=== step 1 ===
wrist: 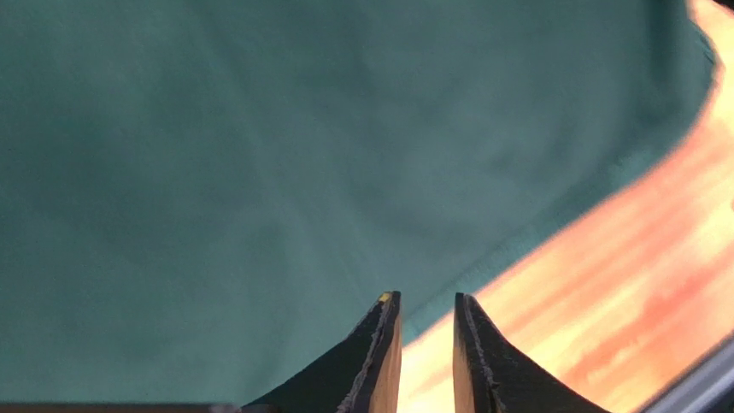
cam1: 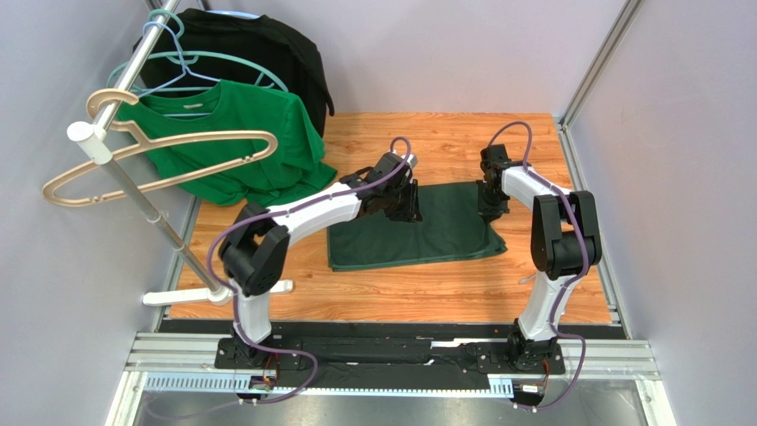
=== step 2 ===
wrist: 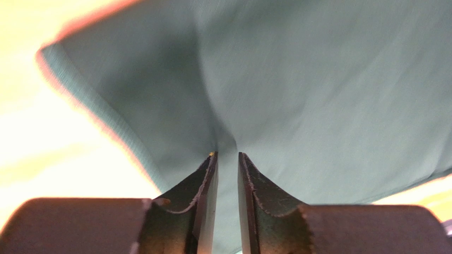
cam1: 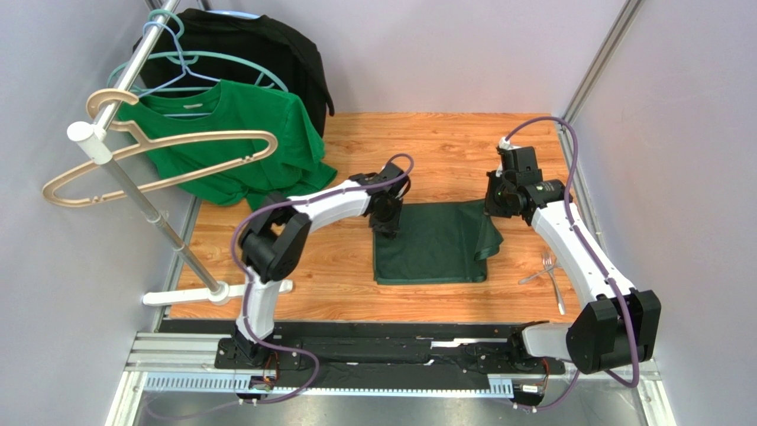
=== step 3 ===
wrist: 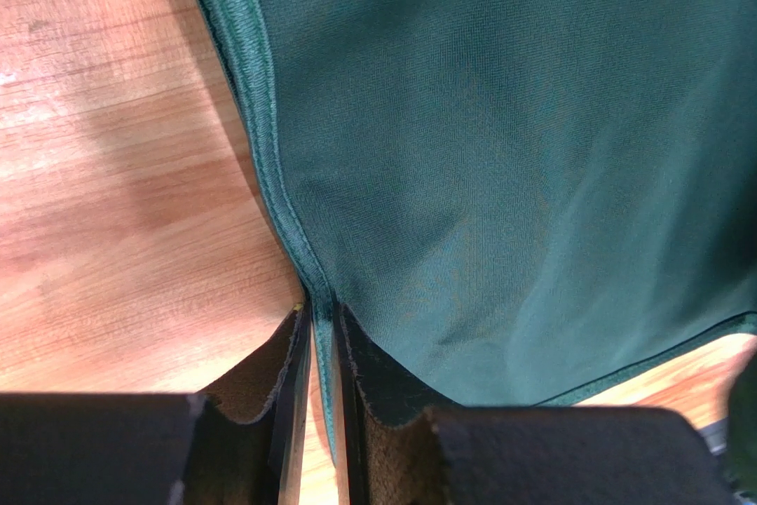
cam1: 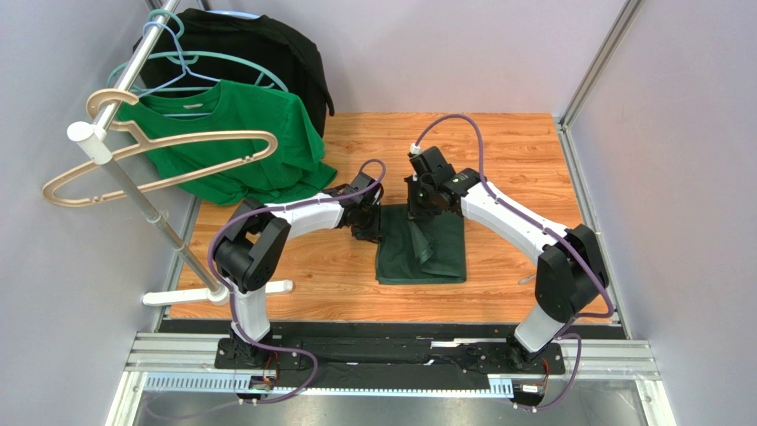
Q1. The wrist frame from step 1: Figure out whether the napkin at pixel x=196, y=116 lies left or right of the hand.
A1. left

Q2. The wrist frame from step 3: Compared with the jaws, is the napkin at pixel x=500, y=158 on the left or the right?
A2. right

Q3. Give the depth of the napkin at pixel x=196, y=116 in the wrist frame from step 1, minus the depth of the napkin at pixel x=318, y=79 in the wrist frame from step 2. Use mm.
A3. 54

